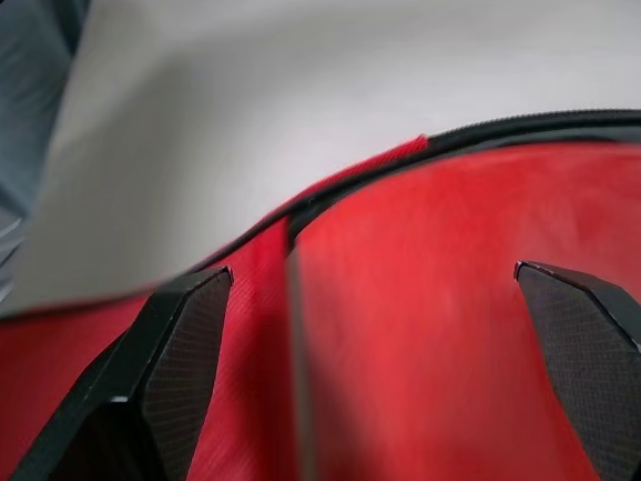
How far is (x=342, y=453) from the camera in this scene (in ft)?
0.322

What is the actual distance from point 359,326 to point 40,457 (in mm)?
75

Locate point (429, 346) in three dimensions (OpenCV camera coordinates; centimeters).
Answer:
(2.7, 2.6, 10.8)

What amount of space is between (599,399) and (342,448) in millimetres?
54

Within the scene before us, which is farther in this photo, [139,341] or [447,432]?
[447,432]

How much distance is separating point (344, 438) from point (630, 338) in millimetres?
62

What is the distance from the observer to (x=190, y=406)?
0.252ft

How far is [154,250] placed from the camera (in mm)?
165

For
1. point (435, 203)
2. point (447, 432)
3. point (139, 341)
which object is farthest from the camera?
point (435, 203)

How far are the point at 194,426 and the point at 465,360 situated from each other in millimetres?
63

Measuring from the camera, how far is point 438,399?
0.099m

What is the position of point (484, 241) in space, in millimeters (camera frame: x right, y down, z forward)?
(46, 0, 123)

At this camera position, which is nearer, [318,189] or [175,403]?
[175,403]

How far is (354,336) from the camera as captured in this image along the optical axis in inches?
4.44

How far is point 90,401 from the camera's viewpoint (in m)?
0.058

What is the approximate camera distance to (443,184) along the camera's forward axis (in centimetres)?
13.9

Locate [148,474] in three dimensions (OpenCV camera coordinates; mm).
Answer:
(-26, 35, 65)

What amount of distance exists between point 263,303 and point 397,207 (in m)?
0.051

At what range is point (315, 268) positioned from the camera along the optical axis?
127mm

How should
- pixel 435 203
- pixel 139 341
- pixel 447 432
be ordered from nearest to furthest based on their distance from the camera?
pixel 139 341 → pixel 447 432 → pixel 435 203

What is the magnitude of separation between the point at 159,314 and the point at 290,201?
3.46 inches

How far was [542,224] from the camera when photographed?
0.122m

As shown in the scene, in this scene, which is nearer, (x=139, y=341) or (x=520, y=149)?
(x=139, y=341)
